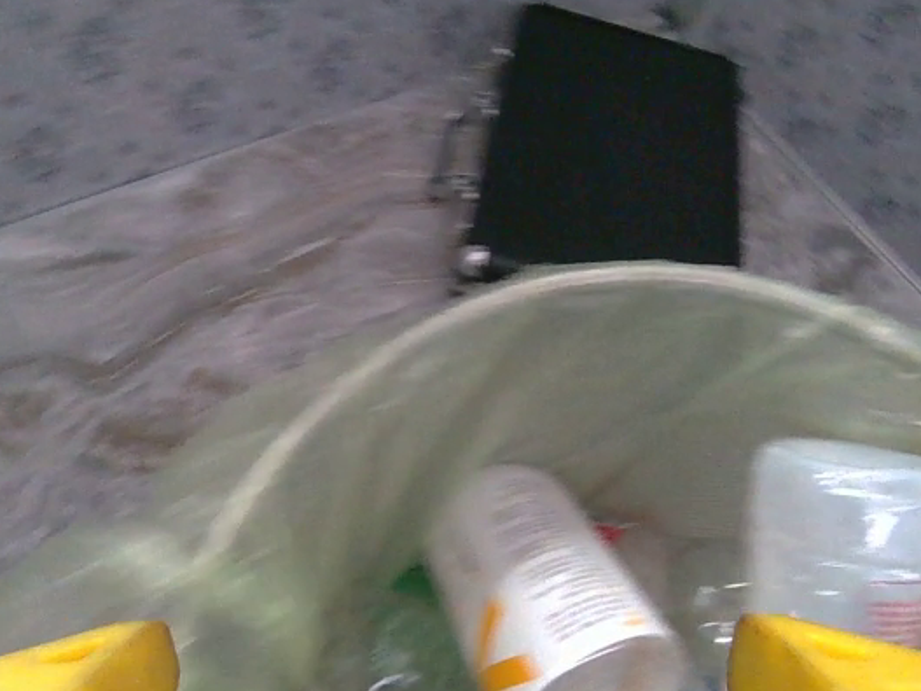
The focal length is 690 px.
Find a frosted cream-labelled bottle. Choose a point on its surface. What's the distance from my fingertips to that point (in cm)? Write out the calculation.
Where the fingertips would meet: pixel (449, 656), depth ≈ 9.3 cm
Frosted cream-labelled bottle: pixel (574, 658), depth ≈ 21.3 cm
Ahead = object depth - fingertip depth = 21.3 - 9.3 = 12.0 cm
Right of the fingertips ≈ 4.0 cm
Down from the fingertips ≈ 4.6 cm
Straight-line distance = sqrt(ahead^2 + right^2 + down^2) = sqrt(12.0^2 + 4.0^2 + 4.6^2) = 13.5 cm
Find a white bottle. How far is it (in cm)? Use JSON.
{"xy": [844, 529], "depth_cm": 19.0}
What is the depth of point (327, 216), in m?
0.534
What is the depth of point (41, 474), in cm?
41.5
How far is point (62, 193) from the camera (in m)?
0.509
